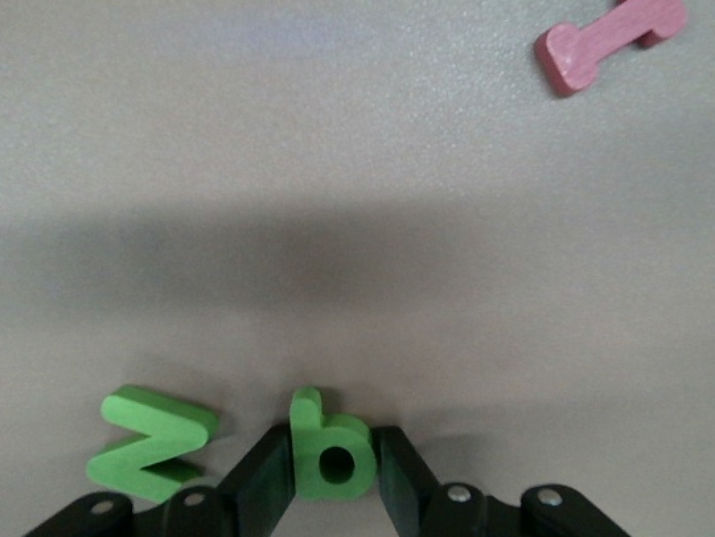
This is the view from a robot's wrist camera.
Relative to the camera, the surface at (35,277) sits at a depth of 14.7 centimeters.
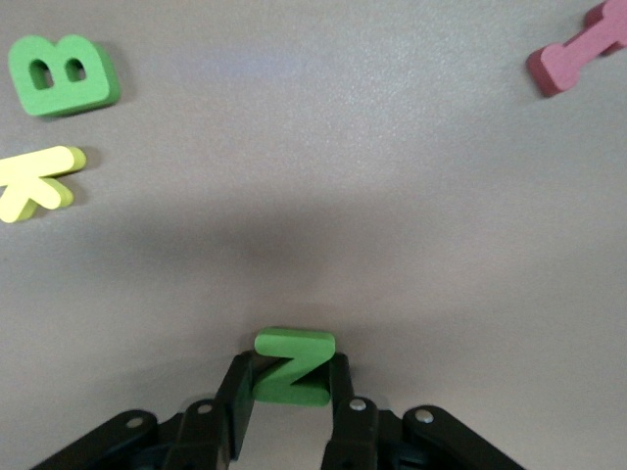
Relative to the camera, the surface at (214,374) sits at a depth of 15.8 centimeters.
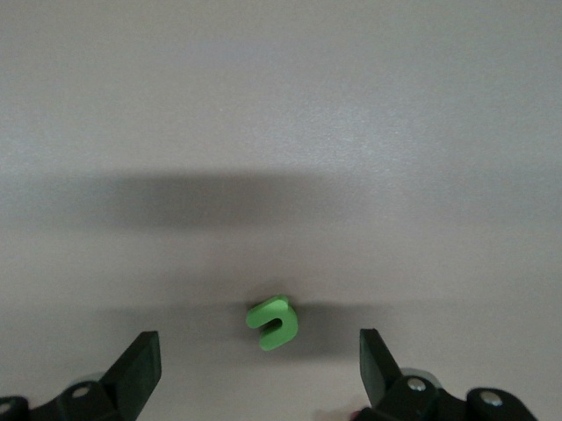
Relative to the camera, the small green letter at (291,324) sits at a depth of 17.7 centimeters.
